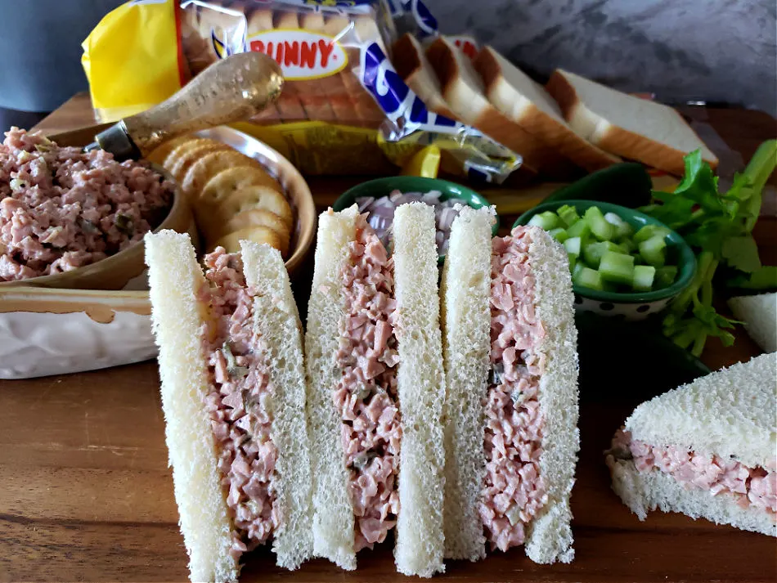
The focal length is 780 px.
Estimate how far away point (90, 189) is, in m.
0.282
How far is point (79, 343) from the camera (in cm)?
27.5
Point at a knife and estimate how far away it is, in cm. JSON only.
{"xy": [197, 106], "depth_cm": 31.2}
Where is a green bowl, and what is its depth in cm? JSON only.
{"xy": [632, 298], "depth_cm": 27.9}
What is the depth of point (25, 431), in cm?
27.3
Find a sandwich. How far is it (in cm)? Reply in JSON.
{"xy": [377, 388], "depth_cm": 23.9}
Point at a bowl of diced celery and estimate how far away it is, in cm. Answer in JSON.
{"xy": [617, 256], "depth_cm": 29.0}
